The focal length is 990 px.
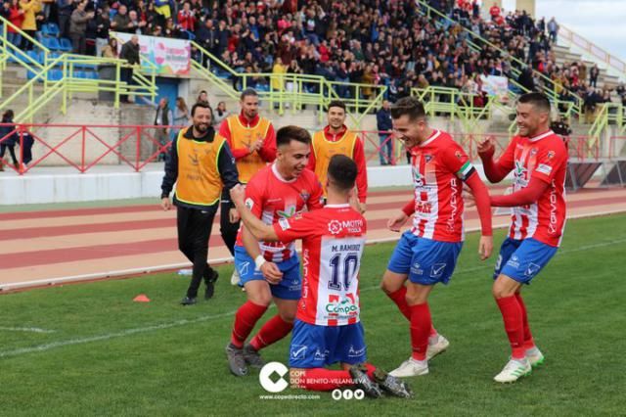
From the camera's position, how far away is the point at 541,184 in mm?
7160

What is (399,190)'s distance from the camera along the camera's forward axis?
28312 millimetres

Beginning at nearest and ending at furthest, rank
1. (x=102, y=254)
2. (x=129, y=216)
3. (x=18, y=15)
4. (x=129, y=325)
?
(x=129, y=325) → (x=102, y=254) → (x=129, y=216) → (x=18, y=15)

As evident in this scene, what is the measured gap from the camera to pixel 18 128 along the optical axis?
2072 cm

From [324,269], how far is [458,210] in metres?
1.40

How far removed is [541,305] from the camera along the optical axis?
10.2m

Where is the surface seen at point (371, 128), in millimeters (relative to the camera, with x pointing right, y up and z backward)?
(1941, 2659, -33125)

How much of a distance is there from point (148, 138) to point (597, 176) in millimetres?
20725

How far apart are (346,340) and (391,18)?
34996mm

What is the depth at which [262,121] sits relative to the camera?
11.4 metres

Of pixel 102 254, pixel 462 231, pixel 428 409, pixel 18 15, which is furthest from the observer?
pixel 18 15

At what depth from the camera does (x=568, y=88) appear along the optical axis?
47719mm

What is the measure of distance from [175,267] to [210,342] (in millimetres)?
4450

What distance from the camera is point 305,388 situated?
21.2 ft

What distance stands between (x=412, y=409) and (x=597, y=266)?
7764 mm

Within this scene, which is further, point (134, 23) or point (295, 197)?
point (134, 23)

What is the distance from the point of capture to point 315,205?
23.1 feet

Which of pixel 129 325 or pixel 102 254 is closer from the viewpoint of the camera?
pixel 129 325

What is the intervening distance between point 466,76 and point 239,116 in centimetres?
3022

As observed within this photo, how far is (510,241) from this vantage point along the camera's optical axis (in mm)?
7445

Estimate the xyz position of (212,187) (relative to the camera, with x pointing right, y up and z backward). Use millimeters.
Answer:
(-1032, 216, -10219)

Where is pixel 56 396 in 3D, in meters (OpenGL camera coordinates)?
(-1.66, -1.22, -6.44)

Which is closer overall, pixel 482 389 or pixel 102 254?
pixel 482 389
